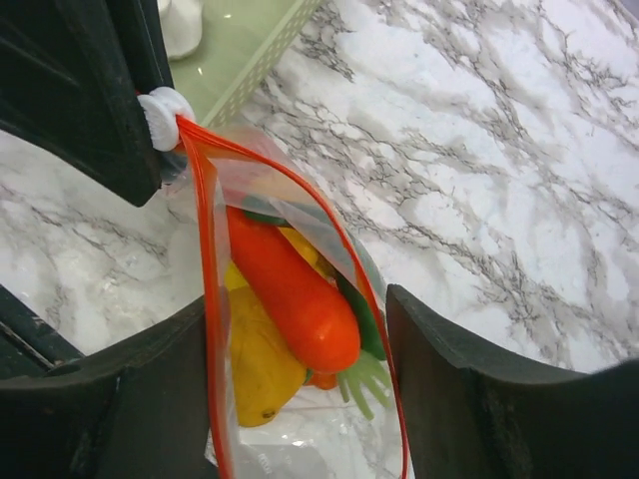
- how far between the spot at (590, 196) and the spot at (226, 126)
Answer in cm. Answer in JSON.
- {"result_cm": 42.1}
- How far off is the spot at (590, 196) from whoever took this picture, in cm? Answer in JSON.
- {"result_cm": 45.7}
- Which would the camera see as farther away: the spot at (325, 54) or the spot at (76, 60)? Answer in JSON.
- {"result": "spot at (325, 54)"}
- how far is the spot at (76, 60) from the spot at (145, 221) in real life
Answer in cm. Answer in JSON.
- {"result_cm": 30.2}
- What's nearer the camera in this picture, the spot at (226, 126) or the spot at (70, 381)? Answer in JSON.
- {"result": "spot at (70, 381)"}
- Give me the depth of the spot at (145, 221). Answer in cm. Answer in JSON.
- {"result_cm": 37.1}
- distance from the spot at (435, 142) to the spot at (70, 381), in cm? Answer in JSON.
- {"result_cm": 42.4}
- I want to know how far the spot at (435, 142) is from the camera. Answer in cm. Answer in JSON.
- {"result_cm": 42.8}
